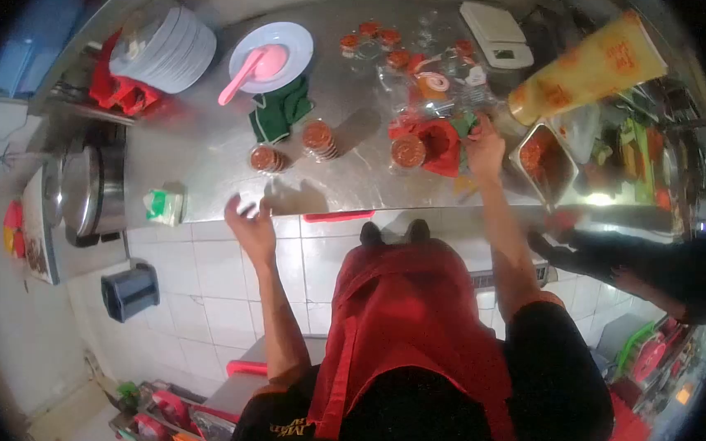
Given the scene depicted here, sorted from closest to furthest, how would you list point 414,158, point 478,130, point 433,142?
1. point 414,158
2. point 478,130
3. point 433,142

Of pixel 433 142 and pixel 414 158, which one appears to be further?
pixel 433 142

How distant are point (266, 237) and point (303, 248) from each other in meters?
1.070

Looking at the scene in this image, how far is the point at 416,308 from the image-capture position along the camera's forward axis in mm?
347

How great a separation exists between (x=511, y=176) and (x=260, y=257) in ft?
1.954

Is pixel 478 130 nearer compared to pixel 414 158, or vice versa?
pixel 414 158

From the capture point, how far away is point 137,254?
149.7cm

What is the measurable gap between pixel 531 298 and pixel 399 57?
1.898 ft

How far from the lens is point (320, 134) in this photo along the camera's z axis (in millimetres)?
418

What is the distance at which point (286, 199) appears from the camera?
22.43 inches

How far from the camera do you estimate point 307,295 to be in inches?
58.55

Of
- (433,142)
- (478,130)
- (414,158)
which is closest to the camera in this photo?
(414,158)

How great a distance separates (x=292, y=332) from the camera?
1.367 feet

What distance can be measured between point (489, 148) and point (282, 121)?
0.445m

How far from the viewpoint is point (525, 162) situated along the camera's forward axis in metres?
0.487

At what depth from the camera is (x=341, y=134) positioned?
557mm

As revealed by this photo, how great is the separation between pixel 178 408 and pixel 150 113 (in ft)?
7.498

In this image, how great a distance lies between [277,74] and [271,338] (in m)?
0.590

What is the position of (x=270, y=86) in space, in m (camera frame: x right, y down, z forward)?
(-0.195, -0.323, 0.526)

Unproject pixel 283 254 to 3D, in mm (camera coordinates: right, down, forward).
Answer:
(-426, 209, 1523)

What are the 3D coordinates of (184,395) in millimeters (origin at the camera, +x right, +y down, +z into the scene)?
(-1577, 1624, 1559)

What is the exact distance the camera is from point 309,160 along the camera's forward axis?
56.5 cm
